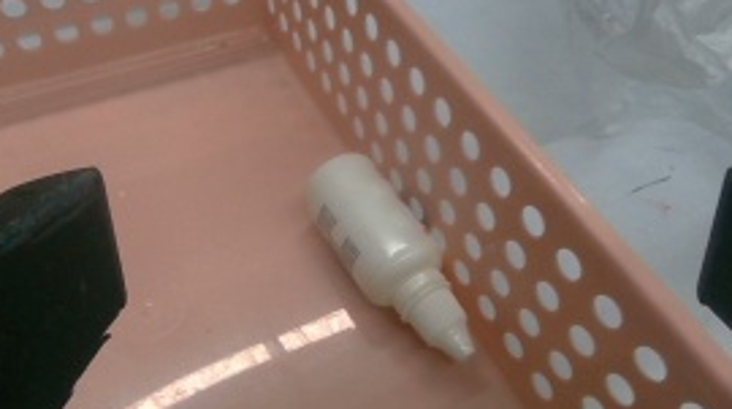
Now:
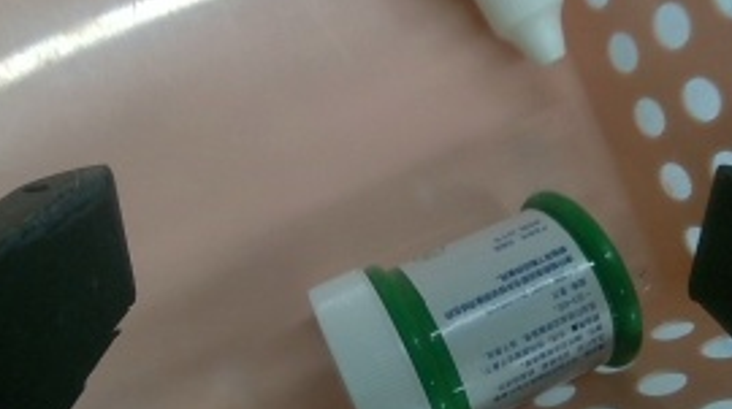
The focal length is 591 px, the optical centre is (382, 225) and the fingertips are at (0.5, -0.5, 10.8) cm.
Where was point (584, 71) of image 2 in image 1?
[497, 363]
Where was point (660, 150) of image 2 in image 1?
[556, 407]
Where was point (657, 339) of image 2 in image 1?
out of view
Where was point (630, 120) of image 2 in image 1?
[533, 390]
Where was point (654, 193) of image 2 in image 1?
out of view
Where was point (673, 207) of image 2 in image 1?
out of view
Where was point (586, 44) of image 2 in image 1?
[493, 344]
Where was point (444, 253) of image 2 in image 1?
out of view
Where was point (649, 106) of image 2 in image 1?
[539, 378]
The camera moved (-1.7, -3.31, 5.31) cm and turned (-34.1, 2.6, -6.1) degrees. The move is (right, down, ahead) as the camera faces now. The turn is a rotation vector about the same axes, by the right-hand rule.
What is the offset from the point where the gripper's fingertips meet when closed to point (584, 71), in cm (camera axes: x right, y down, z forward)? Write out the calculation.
In image 1: (497, 363)
Lens distortion: small
Without the rotation = (497, 363) rotated by (34.1, -2.6, 6.1) degrees = (476, 10)
Shift in x = 476 - 584 = -108 px
Pixels from centre = 476 - 382 = 94 px
Depth = (focal length * move right - pixels from centre * move ahead) / shift = (591 * (-1.7) - 94 * 5.31) / (-108) = (-1004.7 - 499.14) / (-108) = -1503.84 / (-108) = 13.9 cm
Right of the camera = (x - centre x) * depth / focal length = (584 - 382) * 13.9 / 591 = 4.8 cm
Down from the camera = (y - centre y) * depth / focal length = (71 - 225) * 13.9 / 591 = -3.6 cm
Offset = (right, down, depth) - fingertips = (4.8, -3.6, 13.9) - (0.5, -0.5, 10.8) = (4.3, -3.1, 3.1) cm
If I closed now, would that point be between the fingertips? no
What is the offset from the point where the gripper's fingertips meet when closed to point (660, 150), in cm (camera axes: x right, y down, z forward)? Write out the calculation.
In image 1: (556, 407)
Lens distortion: small
Without the rotation = (556, 407) rotated by (34.1, -2.6, 6.1) degrees = (524, 61)
Shift in x = 524 - 660 = -136 px
Pixels from centre = 524 - 382 = 142 px
Depth = (focal length * move right - pixels from centre * move ahead) / shift = (591 * (-1.7) - 142 * 5.31) / (-136) = (-1004.7 - 754.02) / (-136) = -1758.72 / (-136) = 12.9 cm
Right of the camera = (x - centre x) * depth / focal length = (660 - 382) * 12.9 / 591 = 6.1 cm
Down from the camera = (y - centre y) * depth / focal length = (150 - 225) * 12.9 / 591 = -1.6 cm
Offset = (right, down, depth) - fingertips = (6.1, -1.6, 12.9) - (0.5, -0.5, 10.8) = (5.6, -1.1, 2.1) cm
If I closed now, would that point be between the fingertips? no
